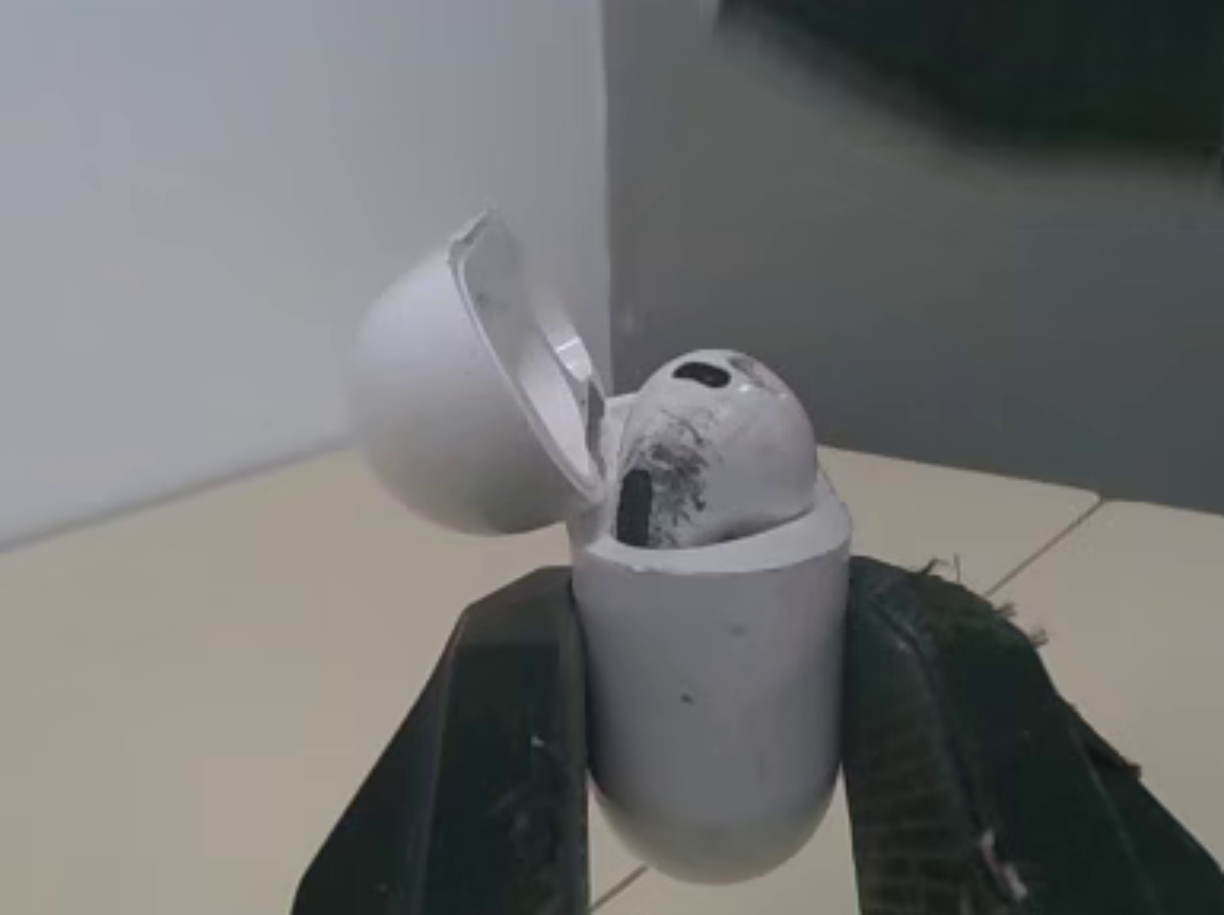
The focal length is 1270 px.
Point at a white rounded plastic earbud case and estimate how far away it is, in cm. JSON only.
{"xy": [488, 424], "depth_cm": 7.8}
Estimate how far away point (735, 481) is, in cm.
8.3
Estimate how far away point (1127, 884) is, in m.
0.06
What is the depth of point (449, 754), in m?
0.07
